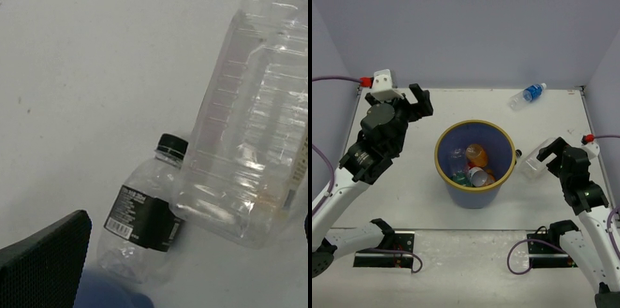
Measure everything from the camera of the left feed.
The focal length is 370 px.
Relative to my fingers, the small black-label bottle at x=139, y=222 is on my left.
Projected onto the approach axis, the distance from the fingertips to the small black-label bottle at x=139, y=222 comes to 81 millimetres.
